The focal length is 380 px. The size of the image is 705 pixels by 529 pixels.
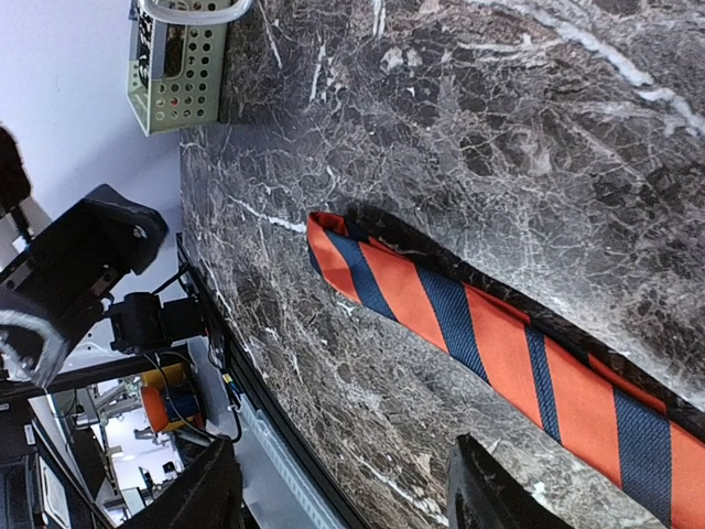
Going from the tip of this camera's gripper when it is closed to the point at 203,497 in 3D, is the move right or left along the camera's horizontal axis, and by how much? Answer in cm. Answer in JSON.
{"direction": "left", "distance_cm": 3.1}

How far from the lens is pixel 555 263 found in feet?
0.401

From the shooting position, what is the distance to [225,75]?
356 millimetres

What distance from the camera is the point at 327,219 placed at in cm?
21.5

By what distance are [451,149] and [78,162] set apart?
641 mm

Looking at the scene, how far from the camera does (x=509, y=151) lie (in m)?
0.130

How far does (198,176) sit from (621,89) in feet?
1.639

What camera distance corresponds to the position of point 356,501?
0.925ft

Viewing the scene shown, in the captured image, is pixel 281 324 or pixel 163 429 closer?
pixel 281 324

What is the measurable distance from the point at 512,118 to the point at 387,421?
7.43 inches

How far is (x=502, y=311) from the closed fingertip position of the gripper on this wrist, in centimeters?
8.4

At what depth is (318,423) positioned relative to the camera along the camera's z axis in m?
0.310

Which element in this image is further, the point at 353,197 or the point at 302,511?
the point at 302,511

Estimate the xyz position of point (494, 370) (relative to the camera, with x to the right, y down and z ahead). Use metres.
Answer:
(0.061, 0.043, 0.140)

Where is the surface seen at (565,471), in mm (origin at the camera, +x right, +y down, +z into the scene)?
(95, 87, 125)

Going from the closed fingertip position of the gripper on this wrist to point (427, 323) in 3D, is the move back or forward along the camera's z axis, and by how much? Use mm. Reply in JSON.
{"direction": "forward", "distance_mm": 72}

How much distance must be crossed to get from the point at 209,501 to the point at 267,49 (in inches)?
12.14

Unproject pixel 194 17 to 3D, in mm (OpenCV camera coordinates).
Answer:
(-112, -188, 228)

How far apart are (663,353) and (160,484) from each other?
385.7 cm

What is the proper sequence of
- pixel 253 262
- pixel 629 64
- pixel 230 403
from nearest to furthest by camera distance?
pixel 629 64
pixel 253 262
pixel 230 403

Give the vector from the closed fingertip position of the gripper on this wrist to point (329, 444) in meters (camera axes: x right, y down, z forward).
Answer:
(-0.011, 0.103, 0.208)

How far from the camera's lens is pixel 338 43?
0.198 m

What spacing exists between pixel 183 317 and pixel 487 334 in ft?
1.618

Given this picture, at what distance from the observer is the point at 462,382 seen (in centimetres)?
16.9

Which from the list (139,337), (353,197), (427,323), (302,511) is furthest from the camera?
(139,337)

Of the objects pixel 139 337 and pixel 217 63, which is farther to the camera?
pixel 139 337

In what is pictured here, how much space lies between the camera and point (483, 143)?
13.9cm
